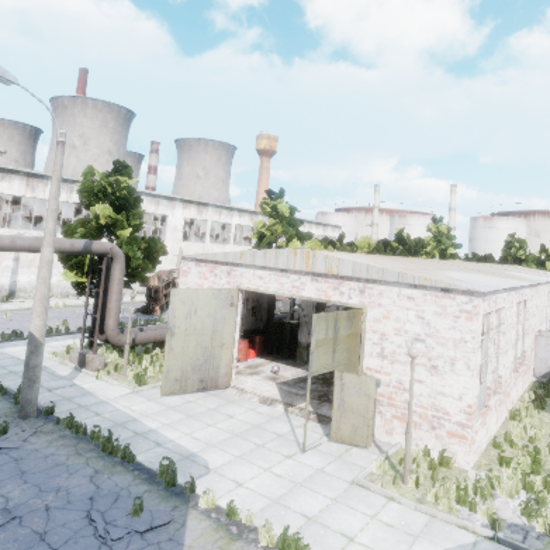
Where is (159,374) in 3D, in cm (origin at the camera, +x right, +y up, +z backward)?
(-483, -405, -2002)

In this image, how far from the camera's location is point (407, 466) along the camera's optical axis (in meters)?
12.3

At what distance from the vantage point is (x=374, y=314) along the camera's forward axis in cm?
1499

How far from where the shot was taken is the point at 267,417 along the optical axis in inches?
639

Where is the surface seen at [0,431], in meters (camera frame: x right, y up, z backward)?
(-7.52, -4.17, -13.44)

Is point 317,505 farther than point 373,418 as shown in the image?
No

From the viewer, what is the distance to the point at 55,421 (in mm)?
14670

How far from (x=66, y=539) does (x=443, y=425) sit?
9866 mm

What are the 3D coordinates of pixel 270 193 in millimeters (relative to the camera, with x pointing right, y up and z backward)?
(-274, 6189, -32974)

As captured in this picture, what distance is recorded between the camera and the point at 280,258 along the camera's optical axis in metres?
16.9

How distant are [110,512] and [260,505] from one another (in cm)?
319

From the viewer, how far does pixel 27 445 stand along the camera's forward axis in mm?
13042

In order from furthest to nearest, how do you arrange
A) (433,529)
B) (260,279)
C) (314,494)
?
(260,279) → (314,494) → (433,529)

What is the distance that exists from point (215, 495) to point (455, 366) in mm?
7427

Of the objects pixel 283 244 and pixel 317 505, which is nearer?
pixel 317 505

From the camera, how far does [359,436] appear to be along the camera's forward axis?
557 inches

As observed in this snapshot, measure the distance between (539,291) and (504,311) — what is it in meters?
10.5

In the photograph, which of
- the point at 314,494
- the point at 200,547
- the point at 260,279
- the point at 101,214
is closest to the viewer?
the point at 200,547

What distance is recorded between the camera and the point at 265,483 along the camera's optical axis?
39.3 ft

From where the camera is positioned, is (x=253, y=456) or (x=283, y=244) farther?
(x=283, y=244)

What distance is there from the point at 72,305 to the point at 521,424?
30.7 metres

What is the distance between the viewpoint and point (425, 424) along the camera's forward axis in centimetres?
1410

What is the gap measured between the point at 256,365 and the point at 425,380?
391 inches
